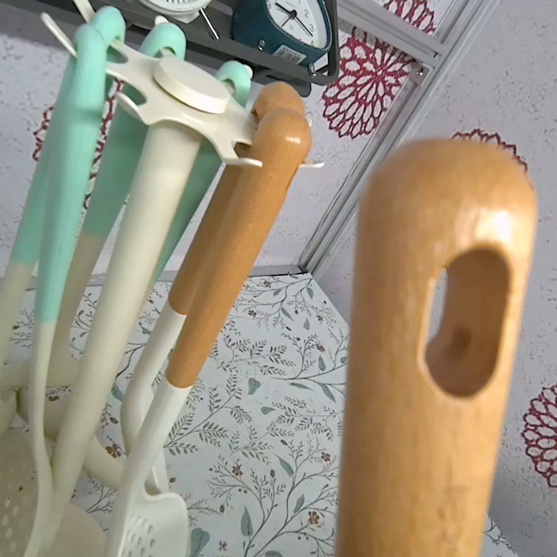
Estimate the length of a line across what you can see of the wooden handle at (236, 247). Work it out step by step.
Physical size: about 12.7 cm
Opposite edges: (185, 386), (295, 92)
Size in pixels = sqrt((295 - 185)^2 + (386 - 92)^2) = 314 px
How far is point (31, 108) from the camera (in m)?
0.479
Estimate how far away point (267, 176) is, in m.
0.171
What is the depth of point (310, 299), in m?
0.852
